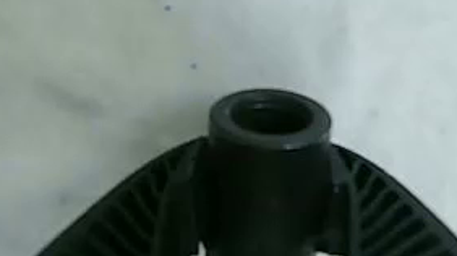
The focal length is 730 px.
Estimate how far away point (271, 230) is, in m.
0.115
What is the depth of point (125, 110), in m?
0.132
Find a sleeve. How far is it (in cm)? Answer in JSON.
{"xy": [266, 237], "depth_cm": 11.6}
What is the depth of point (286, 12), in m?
0.131
